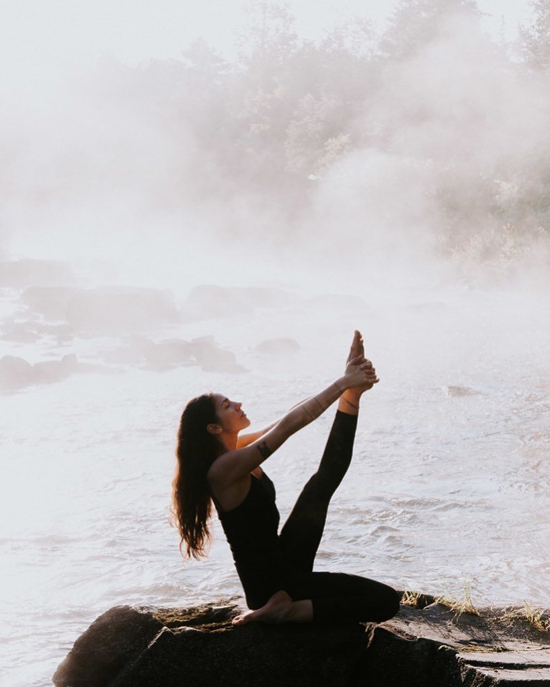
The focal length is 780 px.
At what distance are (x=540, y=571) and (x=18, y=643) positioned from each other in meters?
3.30

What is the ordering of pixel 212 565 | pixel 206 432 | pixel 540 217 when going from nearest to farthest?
pixel 206 432, pixel 212 565, pixel 540 217

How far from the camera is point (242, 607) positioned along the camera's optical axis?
3301 mm

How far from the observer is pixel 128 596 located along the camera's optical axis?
201 inches

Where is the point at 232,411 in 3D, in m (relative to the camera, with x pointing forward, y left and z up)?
(3.07, 0.17, -0.27)

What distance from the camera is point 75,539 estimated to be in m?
6.22

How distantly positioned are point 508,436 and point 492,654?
6.19 metres

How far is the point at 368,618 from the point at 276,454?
19.2 feet

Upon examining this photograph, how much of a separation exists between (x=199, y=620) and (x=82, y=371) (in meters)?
11.2

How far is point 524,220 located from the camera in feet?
69.6

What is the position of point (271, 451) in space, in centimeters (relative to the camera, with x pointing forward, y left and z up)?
(284, 1, -39)

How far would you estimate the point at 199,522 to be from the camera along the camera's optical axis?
3.15 metres

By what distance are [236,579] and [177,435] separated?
2.58m

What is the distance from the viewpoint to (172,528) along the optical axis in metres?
6.44

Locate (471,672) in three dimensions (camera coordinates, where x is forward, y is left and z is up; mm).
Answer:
(2604, -656, -1100)

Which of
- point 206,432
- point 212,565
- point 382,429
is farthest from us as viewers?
point 382,429

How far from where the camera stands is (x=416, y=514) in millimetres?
6500

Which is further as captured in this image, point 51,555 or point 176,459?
point 51,555

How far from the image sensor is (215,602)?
11.2ft

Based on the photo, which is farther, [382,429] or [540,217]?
[540,217]

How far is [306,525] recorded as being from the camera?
318cm

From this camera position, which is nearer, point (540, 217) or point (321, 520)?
point (321, 520)

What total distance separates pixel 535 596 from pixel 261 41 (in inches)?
1849
